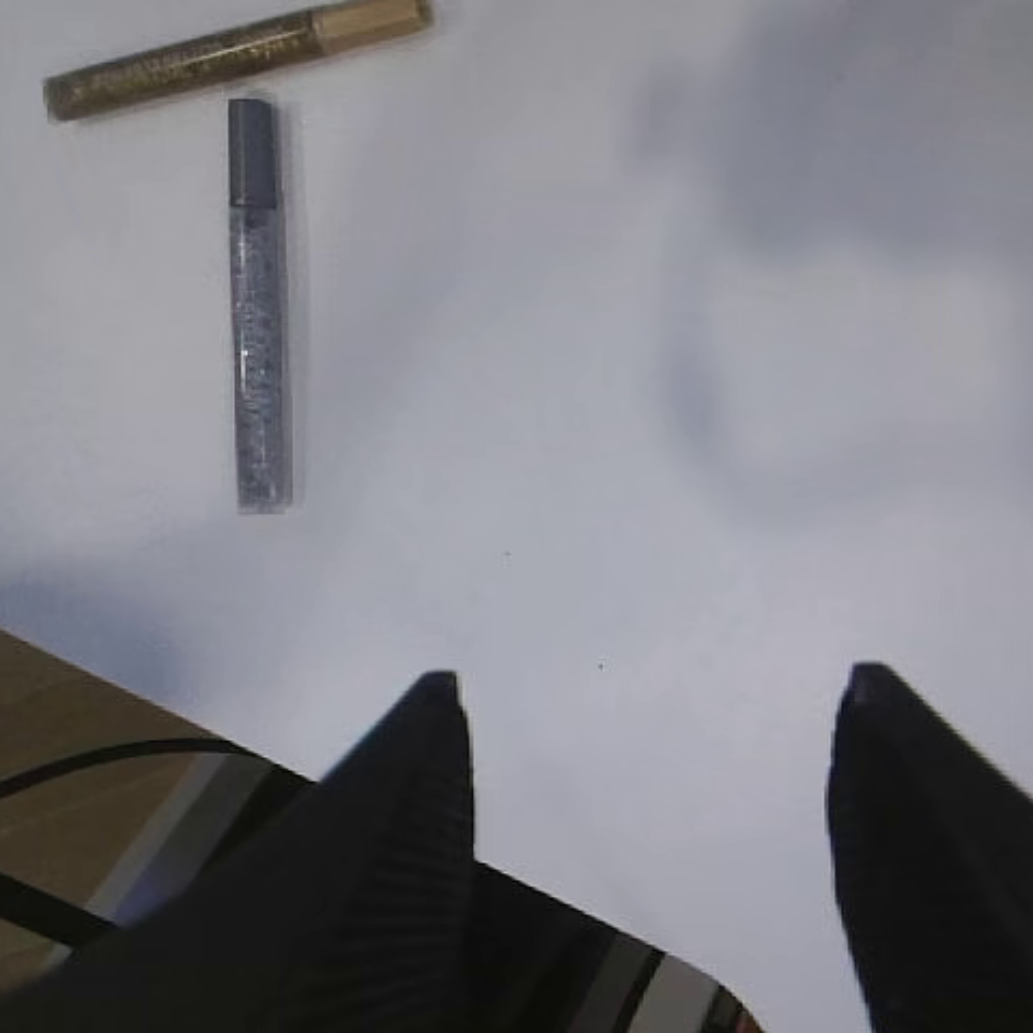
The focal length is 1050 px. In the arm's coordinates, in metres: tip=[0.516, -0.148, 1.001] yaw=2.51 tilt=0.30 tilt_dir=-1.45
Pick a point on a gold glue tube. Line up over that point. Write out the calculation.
Gold glue tube: pixel (140, 69)
Going straight down, the gripper lands at: (772, 419)
Offset right in the image ≈ -0.201 m
Offset up in the image ≈ 0.105 m
Image right, in the arm's axes = (cos(yaw), sin(yaw)) = (cos(2.51), sin(2.51)) = (-0.807, 0.590)
Image up, in the arm's axes = (-sin(yaw), cos(yaw)) = (-0.590, -0.807)
Move = offset right * image right + offset up * image up = -0.201 * (-0.807, 0.590) + 0.105 * (-0.590, -0.807) = (0.100, -0.203) m
Target = tip + move = (0.516, -0.148) + (0.100, -0.203) = (0.616, -0.351) m
Distance to move = sqrt(0.100^2 + (-0.203)^2) = 0.226 m
Lined up before moving (within 0.02 m)? 0.226 >= 0.02, so no
